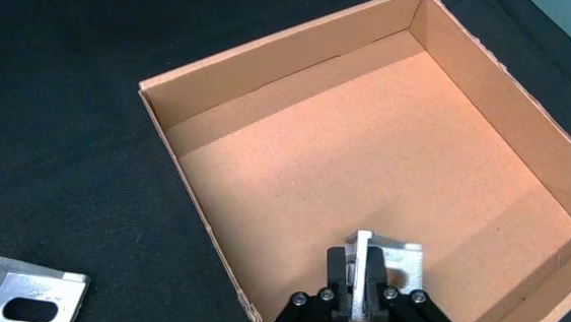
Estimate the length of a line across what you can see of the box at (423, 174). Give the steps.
Actual size ≈ 20.8 cm
Endpoints: (227, 270), (548, 114)
Size in the image = √((548 - 227)² + (270 - 114)²) = 357 px
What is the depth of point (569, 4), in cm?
35.1
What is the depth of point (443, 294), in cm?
21.4
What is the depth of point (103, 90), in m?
0.244
